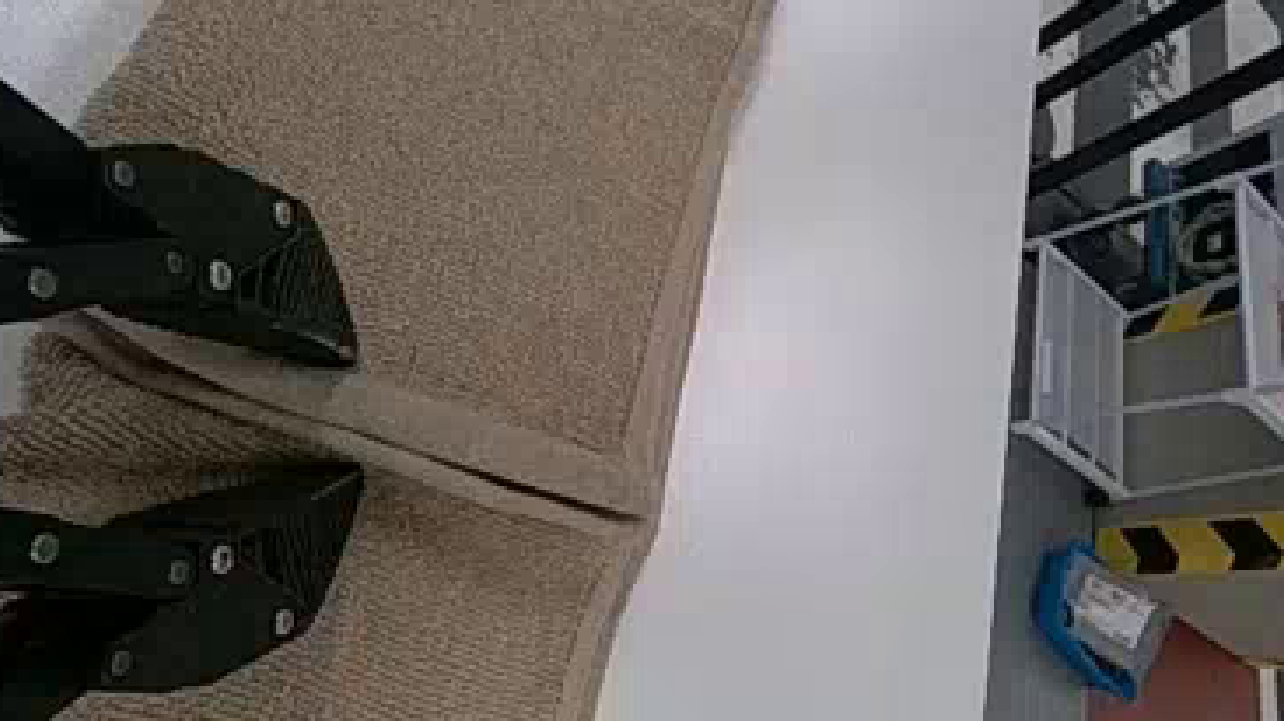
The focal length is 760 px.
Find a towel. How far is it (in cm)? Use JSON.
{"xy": [512, 222], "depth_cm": 23.6}
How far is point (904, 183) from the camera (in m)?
0.369
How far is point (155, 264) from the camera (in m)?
0.129
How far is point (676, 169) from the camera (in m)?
0.272
